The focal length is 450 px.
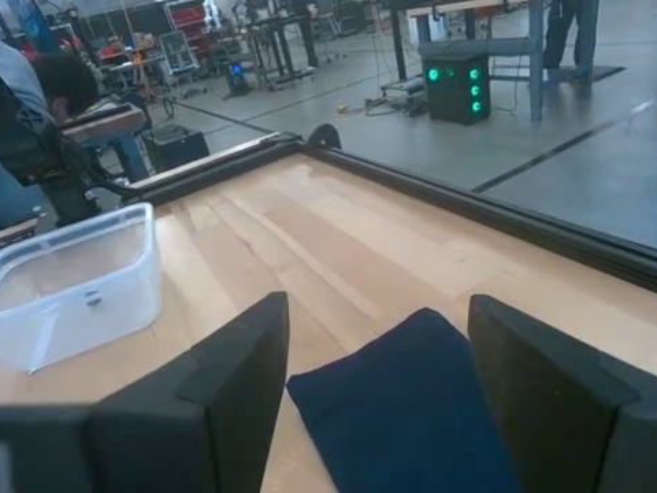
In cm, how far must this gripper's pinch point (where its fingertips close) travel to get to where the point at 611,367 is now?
5.1

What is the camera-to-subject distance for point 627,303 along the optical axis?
0.289 meters

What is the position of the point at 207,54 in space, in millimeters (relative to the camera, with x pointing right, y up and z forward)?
(-1141, 1818, 4204)

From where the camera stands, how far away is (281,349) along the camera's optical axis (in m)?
0.092

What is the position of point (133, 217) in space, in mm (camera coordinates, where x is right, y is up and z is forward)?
(-217, 33, 501)

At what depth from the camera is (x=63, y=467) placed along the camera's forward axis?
0.034 metres

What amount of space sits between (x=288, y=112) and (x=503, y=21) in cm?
169.8

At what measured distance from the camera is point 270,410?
0.086 meters

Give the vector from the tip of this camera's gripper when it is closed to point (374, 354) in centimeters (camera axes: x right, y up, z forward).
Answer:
(1.5, -5.0, 17.3)

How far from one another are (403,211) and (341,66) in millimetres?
4018

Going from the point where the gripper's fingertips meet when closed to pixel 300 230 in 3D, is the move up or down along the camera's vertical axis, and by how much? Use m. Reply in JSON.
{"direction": "up", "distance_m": 0.036}

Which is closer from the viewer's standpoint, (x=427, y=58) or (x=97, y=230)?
(x=97, y=230)

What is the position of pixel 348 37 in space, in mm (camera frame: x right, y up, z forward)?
(207, 2143, 4520)

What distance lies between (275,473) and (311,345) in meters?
0.100

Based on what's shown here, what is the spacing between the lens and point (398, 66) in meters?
3.488

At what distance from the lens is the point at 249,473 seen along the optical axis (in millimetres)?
75

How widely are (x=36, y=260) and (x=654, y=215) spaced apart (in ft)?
6.001

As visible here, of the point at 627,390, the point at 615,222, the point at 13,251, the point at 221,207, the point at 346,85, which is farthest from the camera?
the point at 346,85

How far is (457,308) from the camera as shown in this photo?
1.068 feet

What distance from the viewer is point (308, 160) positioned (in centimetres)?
73.4

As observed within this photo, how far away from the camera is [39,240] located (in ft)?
1.543

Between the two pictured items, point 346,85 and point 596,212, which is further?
point 346,85

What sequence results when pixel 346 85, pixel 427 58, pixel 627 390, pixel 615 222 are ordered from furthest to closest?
pixel 346 85 → pixel 427 58 → pixel 615 222 → pixel 627 390

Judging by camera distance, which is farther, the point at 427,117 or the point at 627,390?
the point at 427,117

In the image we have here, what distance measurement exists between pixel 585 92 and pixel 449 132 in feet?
3.175

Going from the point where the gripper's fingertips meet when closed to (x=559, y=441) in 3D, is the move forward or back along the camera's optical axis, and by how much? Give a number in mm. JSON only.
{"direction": "back", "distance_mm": 38}

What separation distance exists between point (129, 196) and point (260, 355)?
27.63 inches
